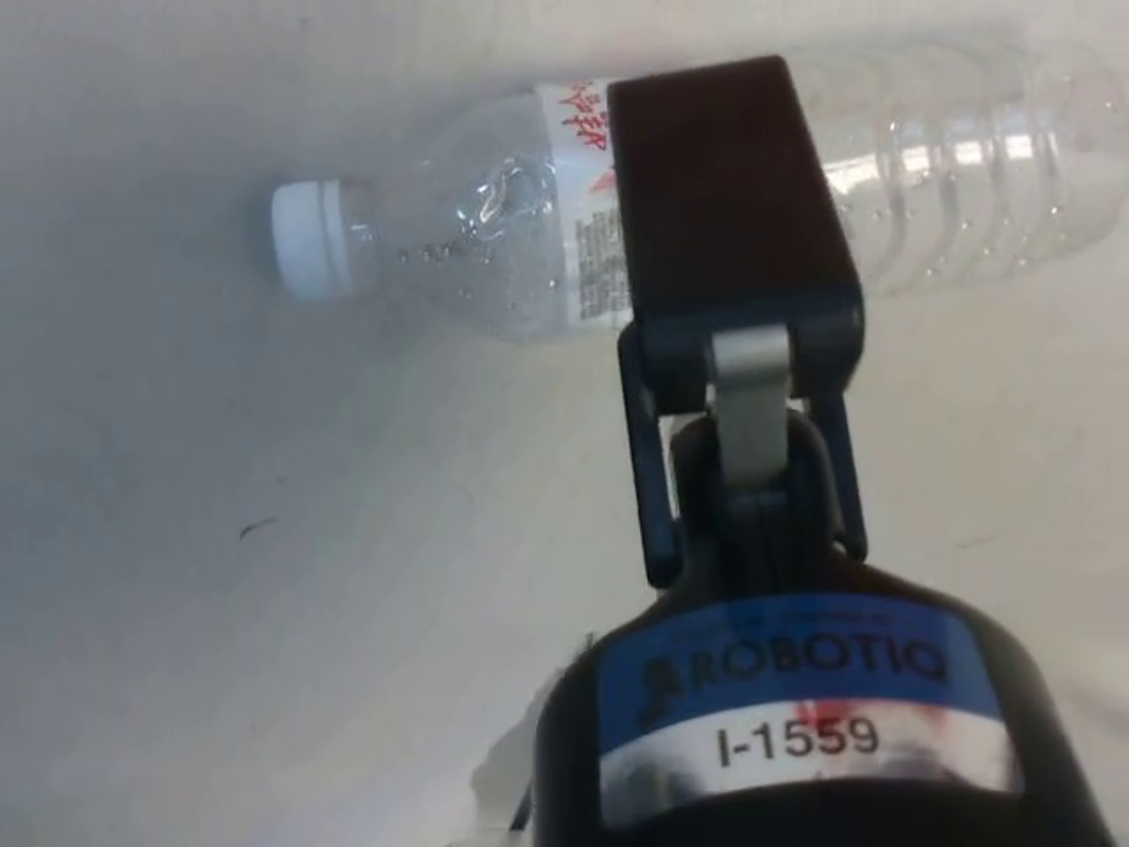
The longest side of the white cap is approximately 3.1 cm.
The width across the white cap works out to 1.8 cm.
